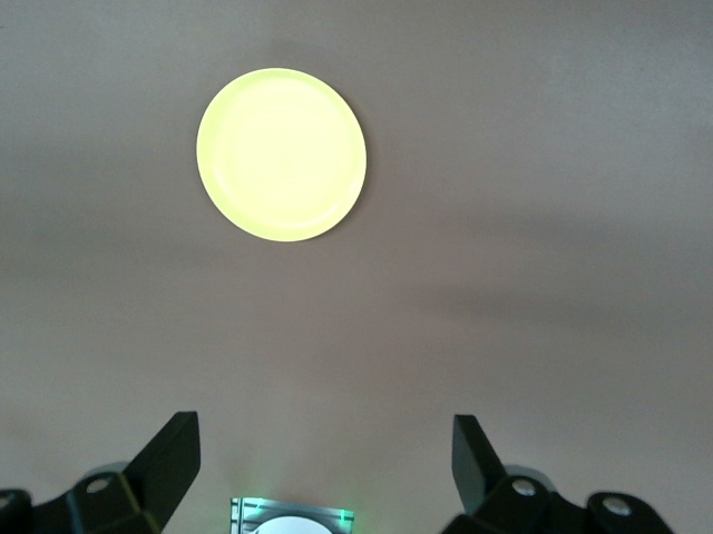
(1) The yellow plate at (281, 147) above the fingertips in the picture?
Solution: Yes.
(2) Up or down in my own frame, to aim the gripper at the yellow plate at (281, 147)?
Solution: Move up.
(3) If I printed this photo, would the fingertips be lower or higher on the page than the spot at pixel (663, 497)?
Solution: The fingertips are higher in the photo.
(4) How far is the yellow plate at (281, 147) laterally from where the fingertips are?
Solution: Close to 7.3 centimetres left.
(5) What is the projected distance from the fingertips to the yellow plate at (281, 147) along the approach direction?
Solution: Approximately 33.8 centimetres.
